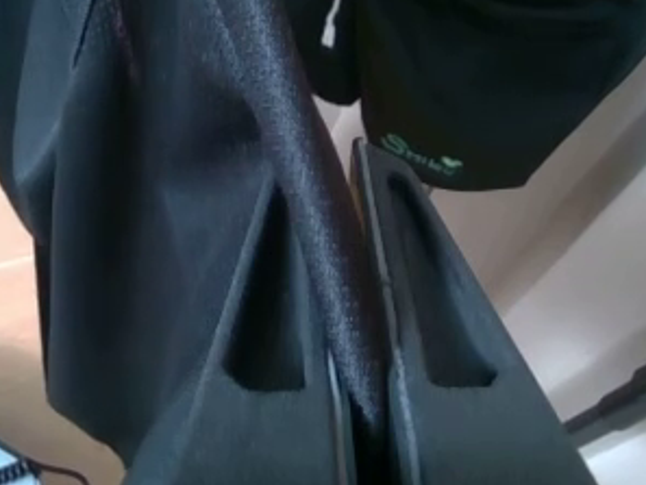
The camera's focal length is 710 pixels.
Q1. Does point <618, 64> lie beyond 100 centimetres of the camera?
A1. no

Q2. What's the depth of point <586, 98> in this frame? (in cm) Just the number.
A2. 60.3

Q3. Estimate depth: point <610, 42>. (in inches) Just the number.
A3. 22.2

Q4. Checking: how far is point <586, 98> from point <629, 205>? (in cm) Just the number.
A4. 14.5

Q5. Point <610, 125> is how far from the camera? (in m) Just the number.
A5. 0.724

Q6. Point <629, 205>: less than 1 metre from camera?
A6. yes

